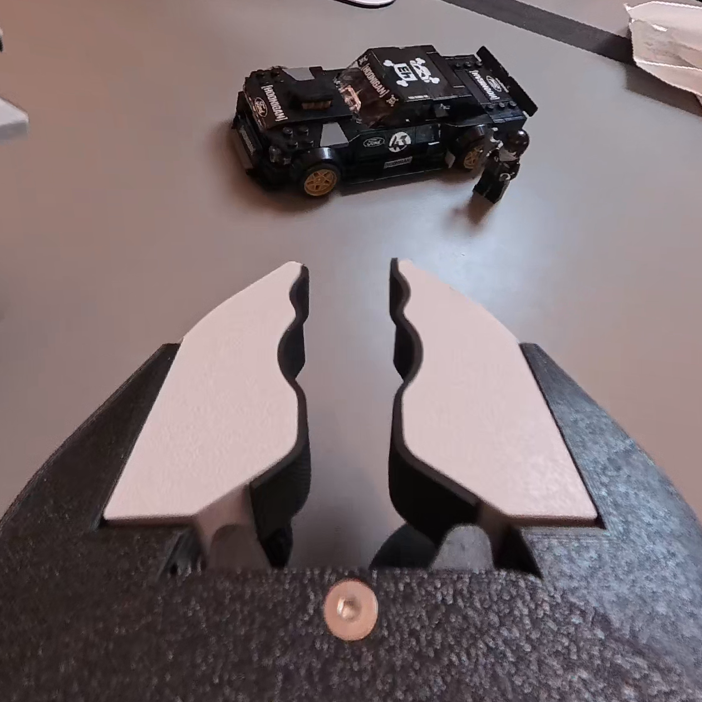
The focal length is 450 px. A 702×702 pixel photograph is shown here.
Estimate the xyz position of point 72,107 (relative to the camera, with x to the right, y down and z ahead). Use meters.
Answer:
(-0.155, -0.136, 0.232)

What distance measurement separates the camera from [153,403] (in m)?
0.082

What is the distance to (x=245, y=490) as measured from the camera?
69 mm

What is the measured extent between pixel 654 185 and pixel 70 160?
13.63 inches

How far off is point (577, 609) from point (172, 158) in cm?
24.9

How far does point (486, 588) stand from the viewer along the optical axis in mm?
55

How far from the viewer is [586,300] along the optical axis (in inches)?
9.06

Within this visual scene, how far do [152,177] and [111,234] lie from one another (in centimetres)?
4.0

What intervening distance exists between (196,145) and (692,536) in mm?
256

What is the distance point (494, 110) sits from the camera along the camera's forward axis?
0.795 ft

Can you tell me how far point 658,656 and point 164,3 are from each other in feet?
1.306

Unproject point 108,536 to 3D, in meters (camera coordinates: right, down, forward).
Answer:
(-0.033, 0.024, 0.064)

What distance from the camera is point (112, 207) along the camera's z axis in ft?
0.684

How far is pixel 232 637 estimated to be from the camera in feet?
0.169

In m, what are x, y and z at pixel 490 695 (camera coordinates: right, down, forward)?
(0.013, 0.033, 0.048)

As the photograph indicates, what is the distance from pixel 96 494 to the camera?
0.069 meters

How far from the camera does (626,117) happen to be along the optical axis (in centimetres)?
31.1

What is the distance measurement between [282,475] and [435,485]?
2.3cm
